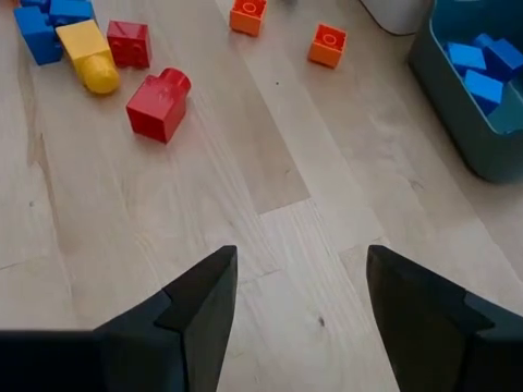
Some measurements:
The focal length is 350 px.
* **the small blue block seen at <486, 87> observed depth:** 33.7 cm.
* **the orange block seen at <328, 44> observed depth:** 34.7 cm.
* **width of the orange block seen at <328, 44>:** 3.2 cm.
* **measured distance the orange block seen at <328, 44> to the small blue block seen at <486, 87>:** 15.8 cm.
